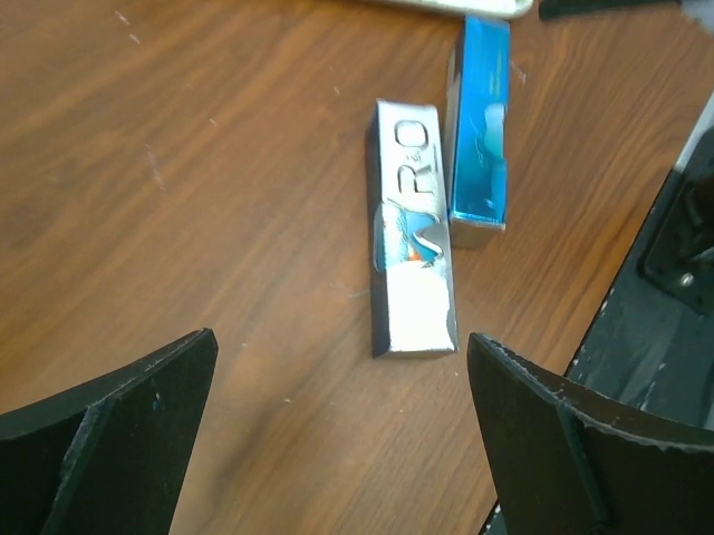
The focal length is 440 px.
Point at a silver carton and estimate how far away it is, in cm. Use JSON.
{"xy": [413, 279], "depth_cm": 28.7}
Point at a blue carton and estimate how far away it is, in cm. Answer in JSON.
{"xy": [476, 84], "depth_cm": 33.6}
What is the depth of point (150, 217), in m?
0.306
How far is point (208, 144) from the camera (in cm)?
33.0
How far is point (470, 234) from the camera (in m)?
0.321
